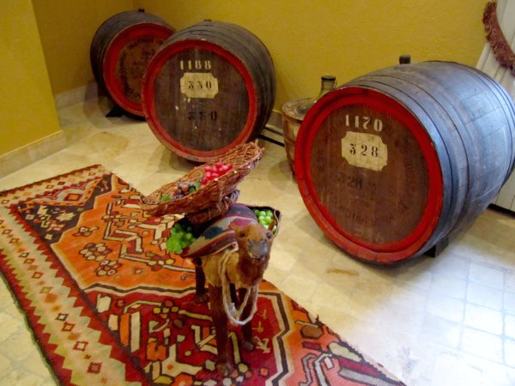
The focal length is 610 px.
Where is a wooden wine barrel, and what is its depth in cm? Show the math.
Pixel: (209, 89)
Edge pixels: (166, 146), (251, 33)
Size in the image = √((251 - 166)² + (146 - 33)²) = 141 px
Actual size ≈ 75.4 cm
Depth = focal length × actual size / size in the image = 610 × 75.4 / 141 = 326.2 cm
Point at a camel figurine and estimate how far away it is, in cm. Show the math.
Pixel: (232, 274)
Edge pixels: (223, 375), (237, 203)
Size in the image = √((237 - 223)² + (375 - 203)²) = 173 px
Actual size ≈ 54.8 cm
Depth = focal length × actual size / size in the image = 610 × 54.8 / 173 = 193.2 cm
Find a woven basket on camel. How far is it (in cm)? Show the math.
Pixel: (208, 190)
Edge pixels: (150, 214), (263, 153)
Size in the image = √((263 - 150)² + (214 - 153)²) = 128 px
Actual size ≈ 40.6 cm
Depth = focal length × actual size / size in the image = 610 × 40.6 / 128 = 193.5 cm
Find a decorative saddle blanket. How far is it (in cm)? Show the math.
Pixel: (221, 232)
Edge pixels: (183, 256), (251, 209)
Size in the image = √((251 - 183)² + (256 - 209)²) = 83 px
Actual size ≈ 26.6 cm
Depth = focal length × actual size / size in the image = 610 × 26.6 / 83 = 195.5 cm
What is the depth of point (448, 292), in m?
2.459
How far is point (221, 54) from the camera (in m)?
3.121
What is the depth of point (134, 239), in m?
2.767
